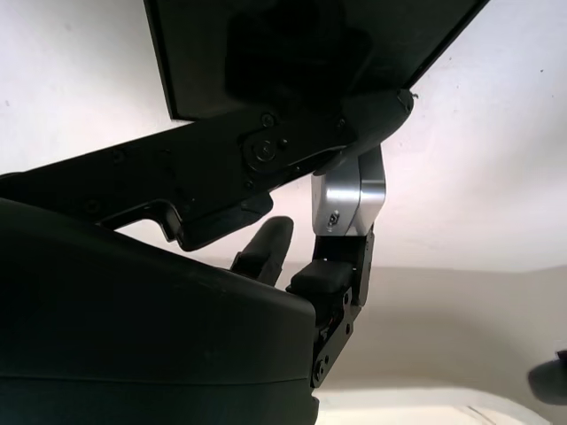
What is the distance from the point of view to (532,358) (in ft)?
3.198

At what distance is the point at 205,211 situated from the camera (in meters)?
0.081

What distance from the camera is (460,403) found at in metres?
0.750

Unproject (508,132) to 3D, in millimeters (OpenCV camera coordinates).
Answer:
(140, -52, 222)

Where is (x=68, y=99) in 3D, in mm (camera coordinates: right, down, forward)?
(-123, -63, 191)

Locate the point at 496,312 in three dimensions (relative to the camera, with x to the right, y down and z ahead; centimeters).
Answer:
(59.9, 29.1, 100.7)

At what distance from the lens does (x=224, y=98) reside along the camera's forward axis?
0.128 m

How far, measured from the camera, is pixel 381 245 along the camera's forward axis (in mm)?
535

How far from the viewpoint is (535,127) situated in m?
0.216

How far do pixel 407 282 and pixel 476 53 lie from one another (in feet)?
2.995

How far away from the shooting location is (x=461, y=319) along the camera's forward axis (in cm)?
100.2

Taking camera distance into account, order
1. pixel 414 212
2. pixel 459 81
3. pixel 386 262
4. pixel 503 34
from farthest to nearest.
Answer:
1. pixel 386 262
2. pixel 414 212
3. pixel 459 81
4. pixel 503 34

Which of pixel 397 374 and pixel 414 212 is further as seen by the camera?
pixel 397 374

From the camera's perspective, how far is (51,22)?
142mm

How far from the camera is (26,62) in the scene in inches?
6.47

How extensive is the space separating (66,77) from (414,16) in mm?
168

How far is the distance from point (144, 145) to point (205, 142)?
0.013 meters

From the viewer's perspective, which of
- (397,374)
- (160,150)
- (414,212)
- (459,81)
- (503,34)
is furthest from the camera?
(397,374)

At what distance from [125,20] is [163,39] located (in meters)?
0.058

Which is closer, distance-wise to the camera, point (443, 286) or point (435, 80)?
point (435, 80)

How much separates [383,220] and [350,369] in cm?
69.5

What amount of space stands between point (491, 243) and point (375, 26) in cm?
51.0

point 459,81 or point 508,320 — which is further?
point 508,320
